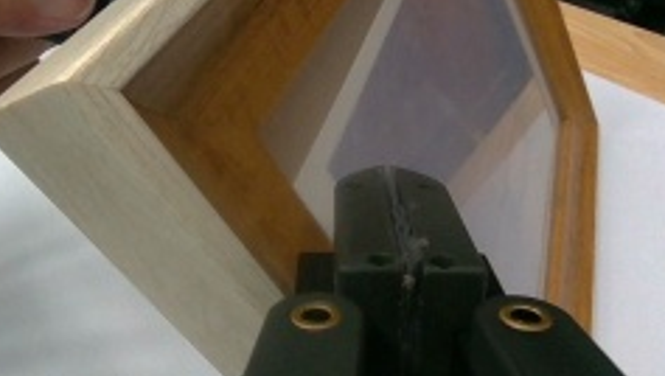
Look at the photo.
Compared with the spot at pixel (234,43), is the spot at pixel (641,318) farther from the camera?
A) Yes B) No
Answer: A)
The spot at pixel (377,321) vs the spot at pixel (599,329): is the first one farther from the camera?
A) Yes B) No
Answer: B)
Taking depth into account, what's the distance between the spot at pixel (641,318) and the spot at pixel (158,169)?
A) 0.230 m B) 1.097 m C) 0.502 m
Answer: A)
